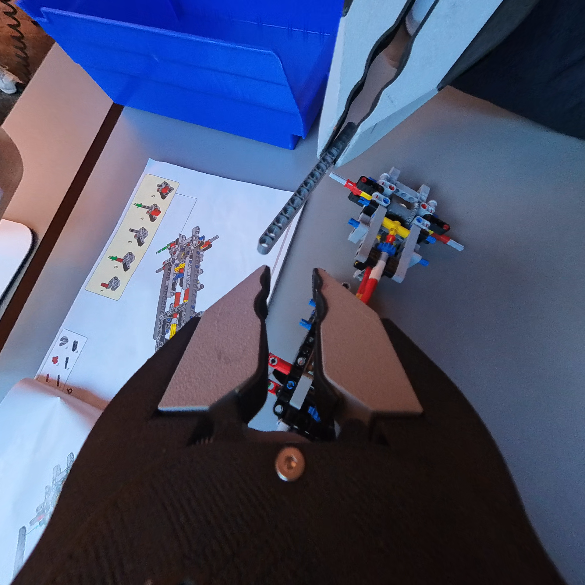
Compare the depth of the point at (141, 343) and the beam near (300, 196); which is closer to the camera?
The beam near (300, 196) is closer.
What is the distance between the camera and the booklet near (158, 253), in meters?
Its depth is about 0.258 meters.
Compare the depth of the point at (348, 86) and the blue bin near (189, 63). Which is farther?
The blue bin near (189, 63) is further.
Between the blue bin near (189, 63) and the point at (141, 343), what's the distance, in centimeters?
Around 25.8 centimeters, point to point.
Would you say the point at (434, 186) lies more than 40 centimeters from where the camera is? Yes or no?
No.
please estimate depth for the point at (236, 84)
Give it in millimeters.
I'd say 221 millimeters.
